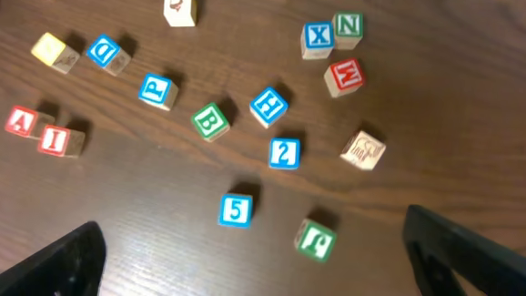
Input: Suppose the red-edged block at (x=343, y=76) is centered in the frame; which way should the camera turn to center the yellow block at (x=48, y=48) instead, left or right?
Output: Left.
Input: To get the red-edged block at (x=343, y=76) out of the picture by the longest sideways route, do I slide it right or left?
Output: Left.
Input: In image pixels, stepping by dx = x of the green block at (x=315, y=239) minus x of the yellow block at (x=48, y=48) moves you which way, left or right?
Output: Right.
